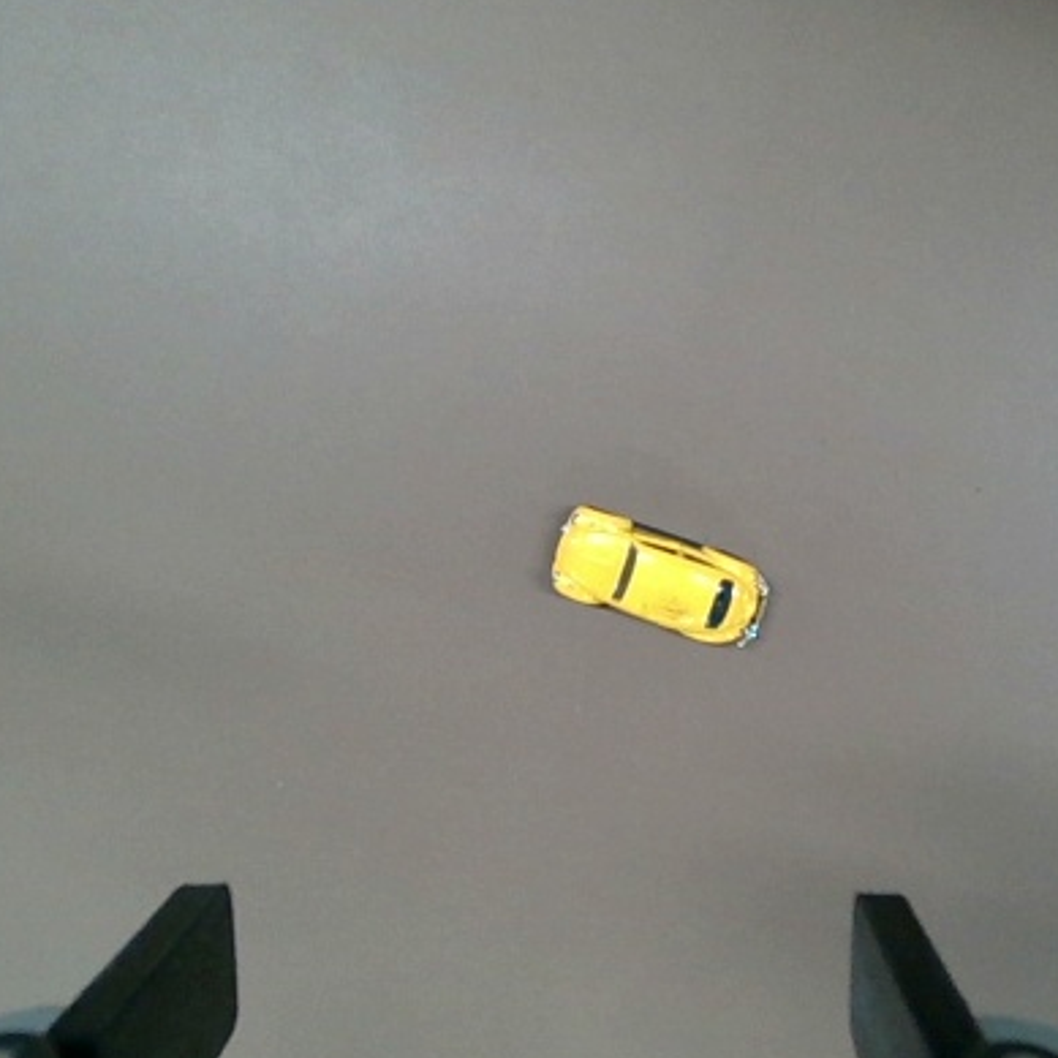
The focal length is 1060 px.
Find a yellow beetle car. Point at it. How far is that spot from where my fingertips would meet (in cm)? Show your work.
Where the fingertips would meet: at (552, 915), depth ≈ 16.4 cm
Yellow beetle car: at (689, 588), depth ≈ 51.6 cm
Ahead = object depth − fingertip depth = 51.6 − 16.4 = 35.2 cm
Right of the fingertips ≈ 4.4 cm
Down from the fingertips ≈ -3.2 cm
Distance = √(ahead² + right² + down²) = √(35.2² + 4.4² + (-3.2)²) = 35.6 cm
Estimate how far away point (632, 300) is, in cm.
54.7
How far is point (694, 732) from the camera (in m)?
0.566
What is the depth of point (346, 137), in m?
0.547
